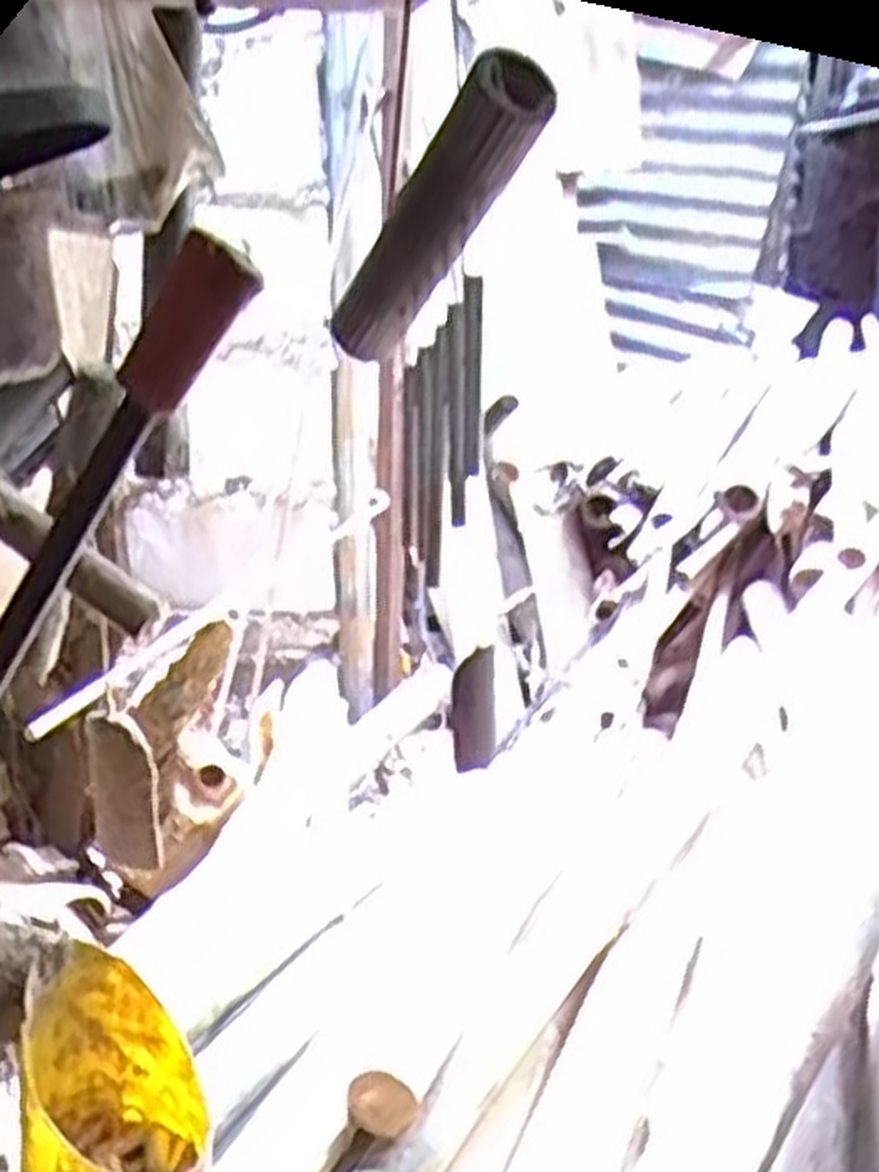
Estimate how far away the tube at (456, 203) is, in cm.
56.4
